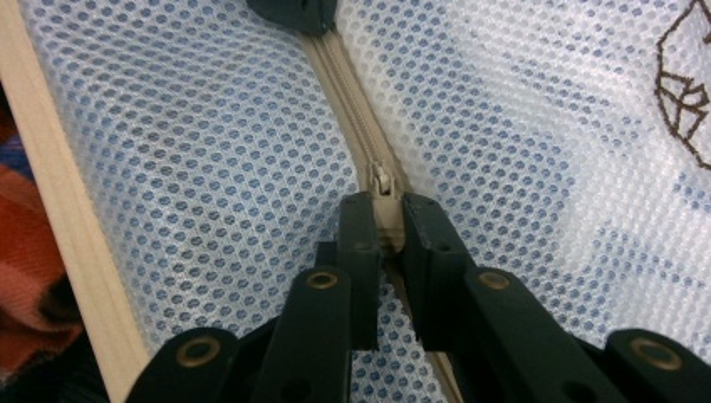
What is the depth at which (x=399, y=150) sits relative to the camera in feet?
0.33

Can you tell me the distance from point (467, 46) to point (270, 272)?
95 millimetres

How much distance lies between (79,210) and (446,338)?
0.354ft

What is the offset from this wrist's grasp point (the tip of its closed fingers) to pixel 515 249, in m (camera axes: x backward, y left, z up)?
(-0.003, -0.042, -0.009)

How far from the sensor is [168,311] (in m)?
0.10

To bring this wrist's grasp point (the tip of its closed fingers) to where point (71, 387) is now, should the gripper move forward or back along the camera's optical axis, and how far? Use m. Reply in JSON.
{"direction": "forward", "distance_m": 0.027}

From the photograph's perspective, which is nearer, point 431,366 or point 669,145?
point 431,366

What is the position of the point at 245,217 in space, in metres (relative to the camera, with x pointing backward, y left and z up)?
(-0.093, 0.028, -0.004)

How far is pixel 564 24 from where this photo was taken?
122 millimetres

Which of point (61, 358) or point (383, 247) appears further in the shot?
point (61, 358)

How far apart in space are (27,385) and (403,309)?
143mm

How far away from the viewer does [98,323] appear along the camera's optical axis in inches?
4.14

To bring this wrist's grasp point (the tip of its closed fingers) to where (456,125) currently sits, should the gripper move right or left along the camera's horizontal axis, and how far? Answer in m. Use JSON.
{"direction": "right", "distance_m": 0.024}

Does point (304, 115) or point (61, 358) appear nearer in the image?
point (304, 115)

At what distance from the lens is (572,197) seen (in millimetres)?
118

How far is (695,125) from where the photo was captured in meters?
0.12

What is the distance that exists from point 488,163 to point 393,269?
0.158 ft

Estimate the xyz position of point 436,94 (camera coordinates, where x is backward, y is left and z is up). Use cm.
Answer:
(-11.6, -2.6, 3.4)

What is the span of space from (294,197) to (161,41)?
0.213 ft

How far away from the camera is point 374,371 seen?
0.10 metres

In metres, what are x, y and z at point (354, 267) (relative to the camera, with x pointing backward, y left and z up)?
(-0.068, 0.000, -0.012)

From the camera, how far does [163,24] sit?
0.11 m

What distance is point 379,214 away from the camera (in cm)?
9.2

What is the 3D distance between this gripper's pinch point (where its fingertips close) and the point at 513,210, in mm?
42

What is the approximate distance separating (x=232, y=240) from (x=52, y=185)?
58mm
